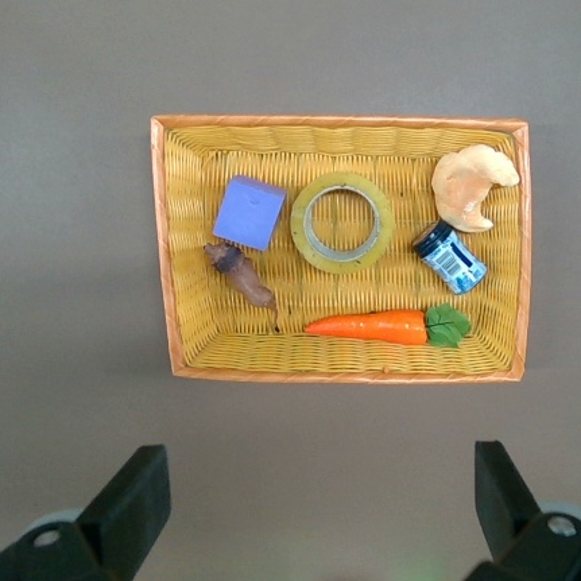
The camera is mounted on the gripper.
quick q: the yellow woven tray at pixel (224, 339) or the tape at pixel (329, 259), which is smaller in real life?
tape
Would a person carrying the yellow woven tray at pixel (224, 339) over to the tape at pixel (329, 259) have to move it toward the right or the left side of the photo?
right
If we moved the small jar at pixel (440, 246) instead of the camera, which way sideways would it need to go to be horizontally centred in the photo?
left
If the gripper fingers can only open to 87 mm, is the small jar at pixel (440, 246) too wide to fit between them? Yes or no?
No
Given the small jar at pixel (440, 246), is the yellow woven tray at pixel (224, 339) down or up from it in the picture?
down
